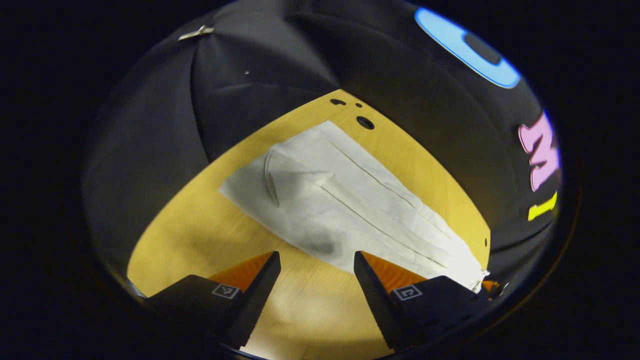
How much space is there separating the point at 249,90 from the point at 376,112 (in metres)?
0.428

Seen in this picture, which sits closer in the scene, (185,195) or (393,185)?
(185,195)

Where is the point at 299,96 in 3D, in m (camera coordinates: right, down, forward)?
(-0.070, -0.333, 0.467)

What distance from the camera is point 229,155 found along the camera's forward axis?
214 millimetres

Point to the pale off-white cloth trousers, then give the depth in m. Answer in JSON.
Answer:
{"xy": [345, 199], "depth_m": 0.227}

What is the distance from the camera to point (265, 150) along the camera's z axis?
0.791 ft

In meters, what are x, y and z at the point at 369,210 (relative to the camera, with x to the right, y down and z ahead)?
(0.076, 0.048, 0.233)

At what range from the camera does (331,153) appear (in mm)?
275

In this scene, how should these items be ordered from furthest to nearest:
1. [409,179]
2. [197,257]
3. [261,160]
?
1. [409,179]
2. [261,160]
3. [197,257]

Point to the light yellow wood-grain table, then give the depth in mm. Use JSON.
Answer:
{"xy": [210, 235], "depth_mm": 151}

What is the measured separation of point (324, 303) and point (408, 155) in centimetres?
42.9

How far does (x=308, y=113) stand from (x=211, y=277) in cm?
36.3

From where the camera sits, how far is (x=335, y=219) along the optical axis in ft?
0.670

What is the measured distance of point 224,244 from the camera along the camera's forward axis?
15.2 centimetres

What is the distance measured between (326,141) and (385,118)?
1.045 feet

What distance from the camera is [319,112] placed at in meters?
0.345

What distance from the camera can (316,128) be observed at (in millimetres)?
300

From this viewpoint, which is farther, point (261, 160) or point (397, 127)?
point (397, 127)

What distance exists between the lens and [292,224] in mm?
188
